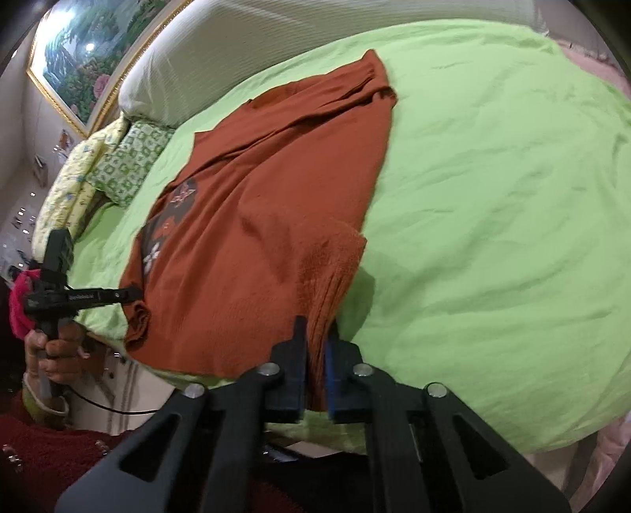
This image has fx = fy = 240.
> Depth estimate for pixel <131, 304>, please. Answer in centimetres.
25.4 centimetres
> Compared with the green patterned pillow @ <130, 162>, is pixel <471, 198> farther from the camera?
nope
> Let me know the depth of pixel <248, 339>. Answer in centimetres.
15.1 centimetres
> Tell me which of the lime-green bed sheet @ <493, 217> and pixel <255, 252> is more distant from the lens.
pixel <255, 252>
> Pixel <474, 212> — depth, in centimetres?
11.5 centimetres
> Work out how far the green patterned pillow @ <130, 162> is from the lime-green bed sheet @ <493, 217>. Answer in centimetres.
91.8 centimetres
